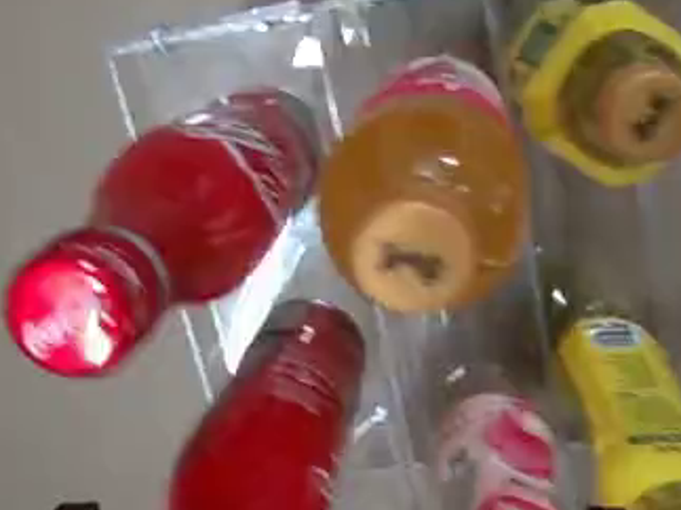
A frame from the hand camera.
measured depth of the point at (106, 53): 0.495 m
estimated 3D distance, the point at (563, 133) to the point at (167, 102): 0.275 m
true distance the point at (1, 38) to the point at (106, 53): 0.065 m
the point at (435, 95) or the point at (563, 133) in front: the point at (435, 95)
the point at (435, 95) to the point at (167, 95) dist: 0.282 m
